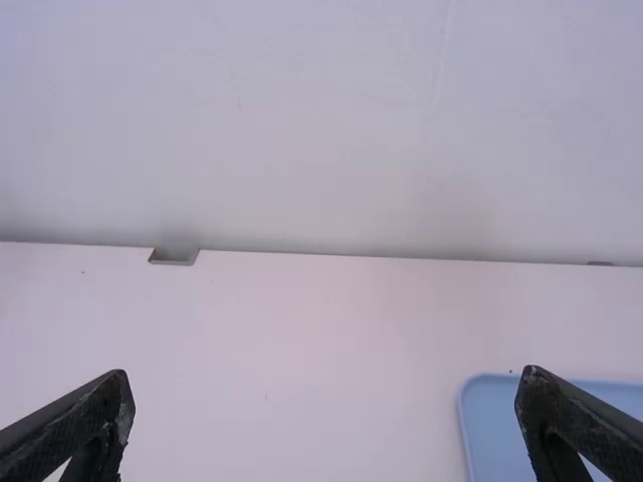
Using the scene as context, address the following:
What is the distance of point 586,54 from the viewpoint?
1.216ft

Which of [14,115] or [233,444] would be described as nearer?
[233,444]

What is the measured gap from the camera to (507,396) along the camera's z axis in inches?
14.83

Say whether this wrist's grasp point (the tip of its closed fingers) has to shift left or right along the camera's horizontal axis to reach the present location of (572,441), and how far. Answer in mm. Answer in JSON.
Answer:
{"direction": "right", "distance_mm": 46}

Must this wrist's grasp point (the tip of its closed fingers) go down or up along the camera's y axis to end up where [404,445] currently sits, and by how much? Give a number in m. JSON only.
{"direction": "down", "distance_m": 0.144}

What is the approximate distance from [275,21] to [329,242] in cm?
27.9

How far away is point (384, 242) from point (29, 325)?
445 millimetres

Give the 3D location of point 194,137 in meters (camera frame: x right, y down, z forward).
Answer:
(-0.150, -0.127, 0.460)

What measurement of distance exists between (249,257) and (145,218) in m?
0.159

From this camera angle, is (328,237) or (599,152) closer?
(599,152)

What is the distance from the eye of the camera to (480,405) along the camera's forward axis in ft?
1.217

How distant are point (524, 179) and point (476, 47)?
16.8 cm

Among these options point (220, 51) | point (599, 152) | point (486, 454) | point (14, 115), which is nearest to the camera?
point (486, 454)

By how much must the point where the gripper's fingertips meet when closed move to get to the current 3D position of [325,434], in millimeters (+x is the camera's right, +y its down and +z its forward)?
(1, 138, 264)

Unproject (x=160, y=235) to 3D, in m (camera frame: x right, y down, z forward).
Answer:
(-0.234, -0.015, 0.567)

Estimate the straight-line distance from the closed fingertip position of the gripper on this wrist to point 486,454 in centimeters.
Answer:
31.8

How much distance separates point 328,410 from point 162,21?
1.343 ft

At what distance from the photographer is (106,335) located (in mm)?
441

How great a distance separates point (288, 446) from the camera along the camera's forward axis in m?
0.351

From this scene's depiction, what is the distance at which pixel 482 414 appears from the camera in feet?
1.199

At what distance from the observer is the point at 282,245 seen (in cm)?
55.9

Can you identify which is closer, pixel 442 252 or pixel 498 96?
pixel 498 96

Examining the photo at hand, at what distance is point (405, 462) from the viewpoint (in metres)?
0.340

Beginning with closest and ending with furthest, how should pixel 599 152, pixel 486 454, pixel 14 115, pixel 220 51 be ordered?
pixel 486 454, pixel 220 51, pixel 599 152, pixel 14 115

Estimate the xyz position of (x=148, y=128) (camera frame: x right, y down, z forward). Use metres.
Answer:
(-0.204, -0.137, 0.457)

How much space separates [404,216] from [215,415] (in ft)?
1.046

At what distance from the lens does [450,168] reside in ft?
1.511
